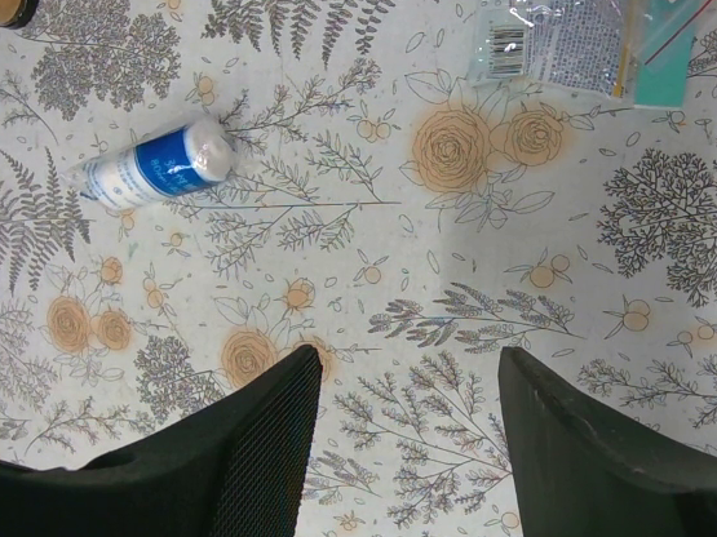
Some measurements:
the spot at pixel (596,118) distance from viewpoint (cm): 24.9
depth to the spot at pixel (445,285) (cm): 28.6
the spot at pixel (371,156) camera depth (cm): 29.7
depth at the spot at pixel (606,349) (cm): 25.5
